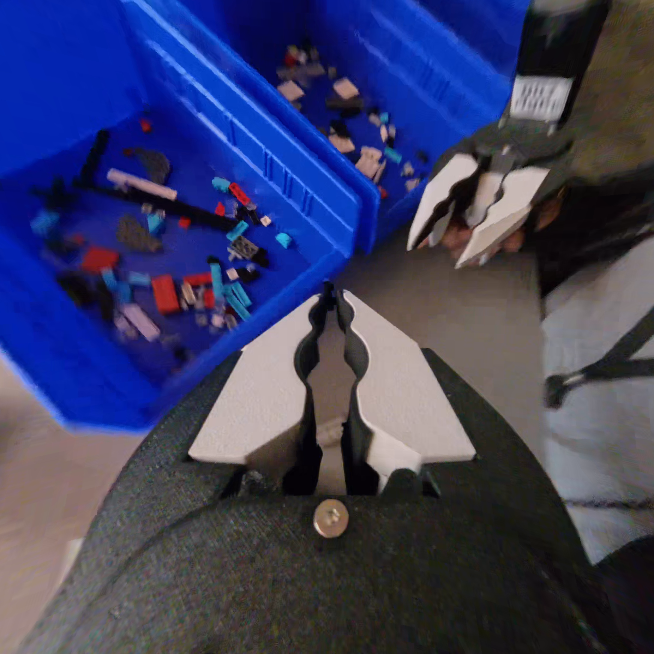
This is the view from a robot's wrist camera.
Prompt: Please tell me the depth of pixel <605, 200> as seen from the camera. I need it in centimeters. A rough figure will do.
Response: 30 cm from the camera.

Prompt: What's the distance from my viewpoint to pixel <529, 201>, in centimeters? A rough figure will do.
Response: 20 cm from the camera.

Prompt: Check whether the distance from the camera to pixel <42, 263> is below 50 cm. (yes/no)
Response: Yes.

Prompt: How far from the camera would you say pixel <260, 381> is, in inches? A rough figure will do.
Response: Roughly 3 in.

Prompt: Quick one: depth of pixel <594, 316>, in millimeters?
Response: Around 287 mm.

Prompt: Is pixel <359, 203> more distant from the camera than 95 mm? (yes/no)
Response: Yes.

